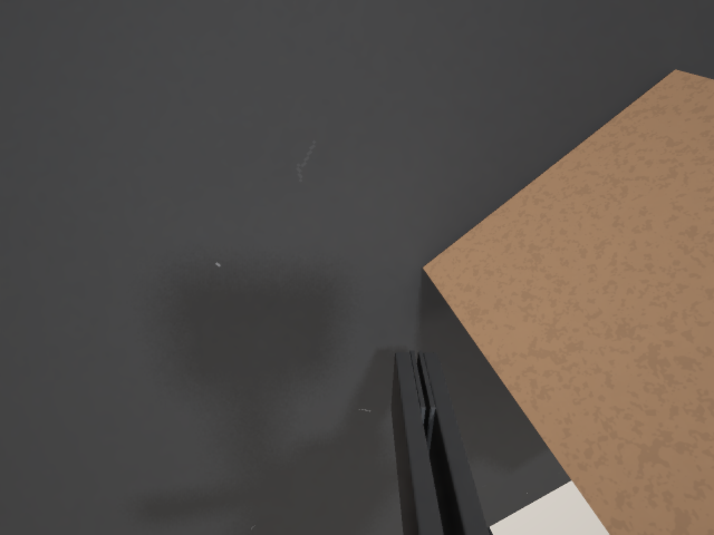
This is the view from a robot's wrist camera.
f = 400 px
The box at column 610, row 309 sits 7.5 cm from the camera.
In the depth comparison of the surface at column 491, row 161 and the surface at column 350, row 419, the closer one is the surface at column 491, row 161.
Relative to the camera, the surface at column 617, row 16 sits at a depth of 8.1 cm.
The distance separating the surface at column 491, row 161 and the box at column 610, row 309 is roughly 4.2 cm.
The distance from the surface at column 403, row 81 to the surface at column 617, row 16 is 4.8 cm.
Between the surface at column 237, row 405 and the surface at column 698, row 107, the more distant from the lens is the surface at column 237, row 405.
The surface at column 403, row 81 appears at a camera distance of 7.6 cm.
